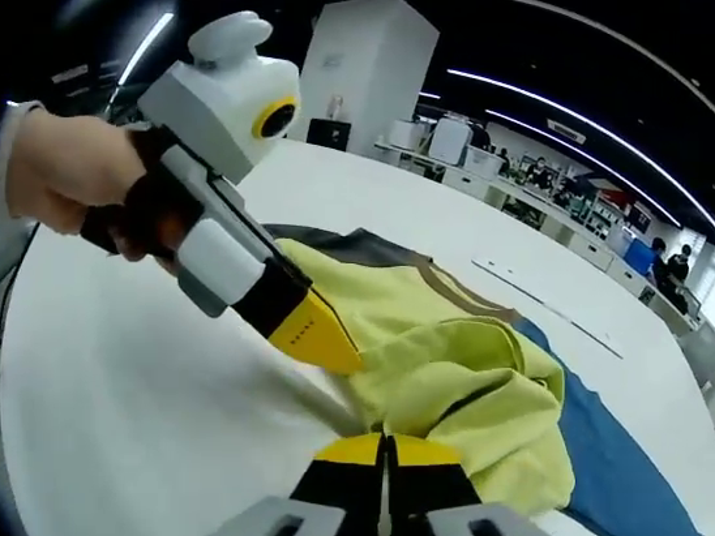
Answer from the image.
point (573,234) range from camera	167.0 cm
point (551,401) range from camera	9.2 cm
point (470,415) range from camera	10.0 cm
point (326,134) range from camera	239.7 cm
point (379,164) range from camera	93.3 cm
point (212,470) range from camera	9.4 cm
